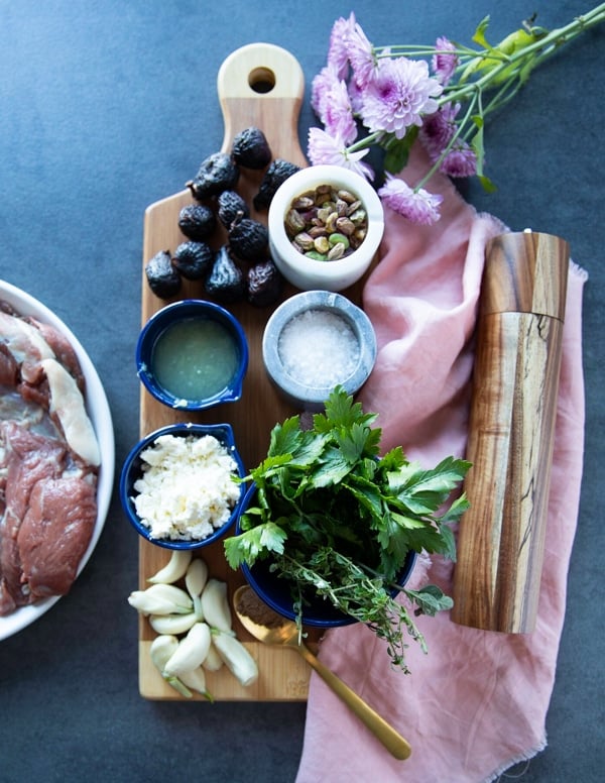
How long does the gold spoon at column 289, row 638 measure from end to end? No need to be exact. In the real world, the longest dimension of the gold spoon at column 289, row 638 is about 14cm.
If you measured the wooden pepper grinder at column 512, row 433 with a tape, what would you get along its longest side? No need to be exact. In real life, the wooden pepper grinder at column 512, row 433 is about 23cm long.
will need to grip the wooden pepper grinder at column 512, row 433, how wide is it
No need to be exact. To grasp the wooden pepper grinder at column 512, row 433, the gripper must open about 5cm.
distance from camera to the gold spoon at column 289, row 638? No need to be exact. The depth of the gold spoon at column 289, row 638 is 63cm.
I'd like to know the width of the blue ceramic bowl at column 281, row 587. No need to be exact. The span of the blue ceramic bowl at column 281, row 587 from edge to edge is 8cm.
How wide does the hand have to open to take the white ceramic bowl at column 311, row 266? No need to be exact. The estimated width of the white ceramic bowl at column 311, row 266 is 7cm.
